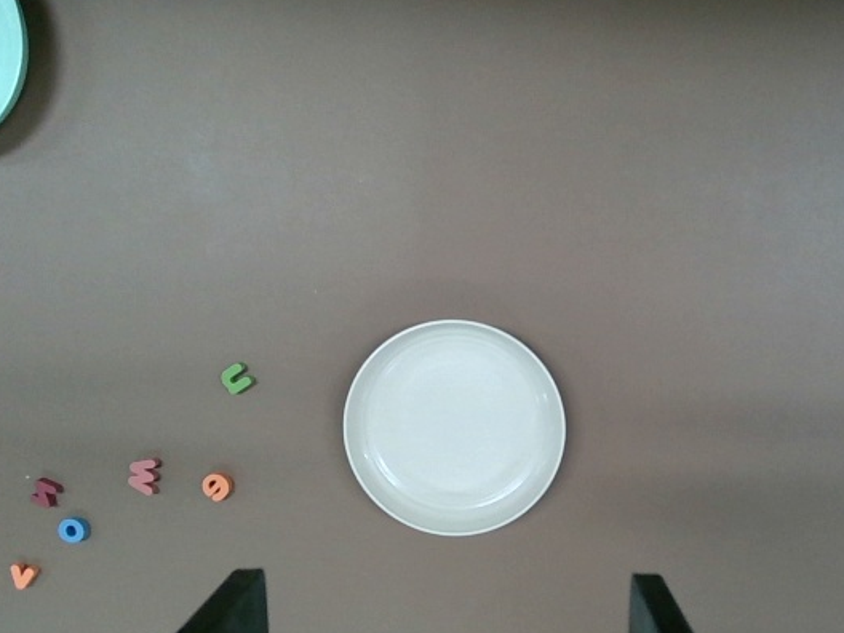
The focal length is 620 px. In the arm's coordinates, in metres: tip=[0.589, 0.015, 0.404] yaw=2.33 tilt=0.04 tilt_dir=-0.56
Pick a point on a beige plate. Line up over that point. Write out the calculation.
Beige plate: at (454, 429)
Spot straight below the gripper: (494, 372)
Error right in the image ≈ -0.038 m
Error up in the image ≈ -0.053 m
Image right, in the arm's axes = (cos(yaw), sin(yaw)) = (cos(2.33), sin(2.33)) = (-0.688, 0.725)
Image up, in the arm's axes = (-sin(yaw), cos(yaw)) = (-0.725, -0.688)
Move = error right · image right + error up · image up = -0.038 · (-0.688, 0.725) + (-0.053) · (-0.725, -0.688) = (0.065, 0.009) m
Goal = tip + move = (0.589, 0.015) + (0.065, 0.009) = (0.654, 0.024) m
Distance to move = √(0.065² + 0.009²) = 0.066 m
Lined up before the move (within 0.02 m)? 0.066 ≥ 0.02, so no
